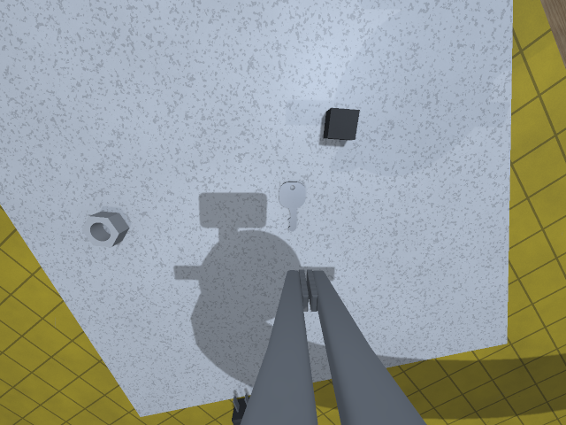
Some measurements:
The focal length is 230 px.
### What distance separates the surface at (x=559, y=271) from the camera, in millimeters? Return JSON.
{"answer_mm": 210}

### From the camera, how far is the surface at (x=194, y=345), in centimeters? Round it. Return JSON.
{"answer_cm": 24}

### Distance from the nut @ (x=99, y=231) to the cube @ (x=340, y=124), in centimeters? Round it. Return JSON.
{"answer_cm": 21}

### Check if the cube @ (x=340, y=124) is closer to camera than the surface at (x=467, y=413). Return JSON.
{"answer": true}

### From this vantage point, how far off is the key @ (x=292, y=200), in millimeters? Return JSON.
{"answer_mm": 187}

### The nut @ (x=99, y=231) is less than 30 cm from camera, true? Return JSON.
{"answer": true}

